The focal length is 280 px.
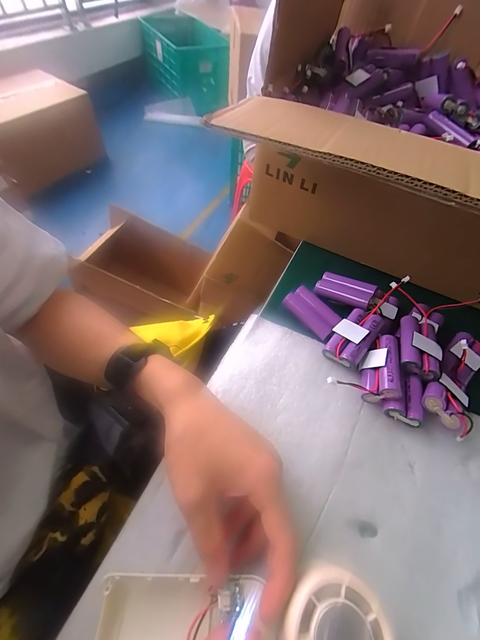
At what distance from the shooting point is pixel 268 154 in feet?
1.057

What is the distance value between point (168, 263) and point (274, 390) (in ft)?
2.729

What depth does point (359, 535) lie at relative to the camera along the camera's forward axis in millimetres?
214

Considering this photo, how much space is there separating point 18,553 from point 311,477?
0.813 feet

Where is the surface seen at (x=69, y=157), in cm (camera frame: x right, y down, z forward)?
(-97.9, -94.1, 165.7)

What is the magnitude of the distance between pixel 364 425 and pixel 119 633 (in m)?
0.222

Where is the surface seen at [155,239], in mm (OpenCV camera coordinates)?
(-277, -270, 946)

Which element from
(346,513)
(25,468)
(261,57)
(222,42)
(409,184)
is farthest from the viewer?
(222,42)

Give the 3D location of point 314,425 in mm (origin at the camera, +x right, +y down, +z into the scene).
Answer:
(68, 94, 251)

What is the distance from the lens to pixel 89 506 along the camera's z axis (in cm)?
27.9

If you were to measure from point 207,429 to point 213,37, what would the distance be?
8.272 feet

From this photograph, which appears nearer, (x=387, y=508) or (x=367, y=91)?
(x=387, y=508)

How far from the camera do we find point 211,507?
174 mm

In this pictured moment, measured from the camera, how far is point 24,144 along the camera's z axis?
1.597 metres

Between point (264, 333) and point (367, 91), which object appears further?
point (367, 91)

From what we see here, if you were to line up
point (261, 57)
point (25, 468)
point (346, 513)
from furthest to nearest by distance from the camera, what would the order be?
point (261, 57), point (25, 468), point (346, 513)

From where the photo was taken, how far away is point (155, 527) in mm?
211

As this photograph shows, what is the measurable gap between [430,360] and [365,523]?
153 millimetres

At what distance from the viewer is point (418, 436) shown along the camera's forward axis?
0.251m

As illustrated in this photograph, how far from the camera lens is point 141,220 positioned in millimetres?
909

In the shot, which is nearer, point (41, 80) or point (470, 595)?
point (470, 595)

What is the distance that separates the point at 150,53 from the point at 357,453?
255.5 centimetres

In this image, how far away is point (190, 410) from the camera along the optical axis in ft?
0.641
